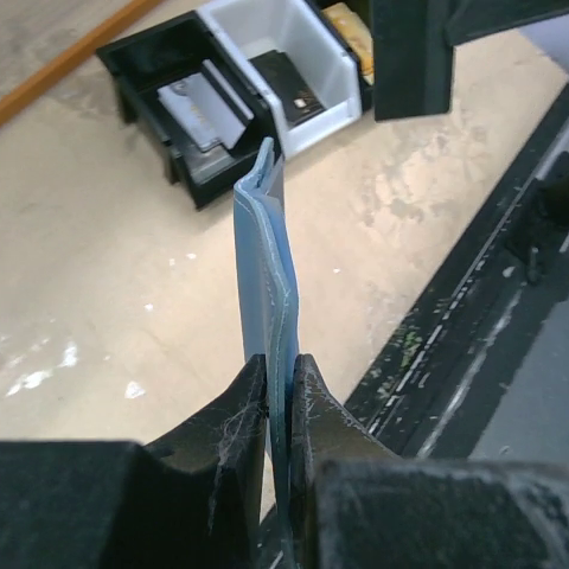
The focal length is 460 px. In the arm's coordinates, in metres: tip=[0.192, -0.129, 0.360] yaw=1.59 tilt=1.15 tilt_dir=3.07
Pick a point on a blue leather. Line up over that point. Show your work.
Blue leather: at (269, 299)
Where the gripper would land: (285, 366)
Offset right in the picture ≈ -0.011 m
Offset up in the picture ≈ 0.011 m
Picture right, in the arm's axes = (cos(yaw), sin(yaw)) = (cos(1.59), sin(1.59)) = (-0.019, 1.000)
Picture up, in the arm's axes = (-sin(yaw), cos(yaw)) = (-1.000, -0.019)
Move = offset right × picture right + offset up × picture up = -0.011 × (-0.019, 1.000) + 0.011 × (-1.000, -0.019) = (-0.011, -0.011) m
Target = tip + move = (0.192, -0.129) + (-0.011, -0.011) = (0.181, -0.140) m
Distance to move = √((-0.011)² + (-0.011)²) = 0.016 m
Lined up before the move (within 0.02 m)? 0.016 < 0.02, so yes
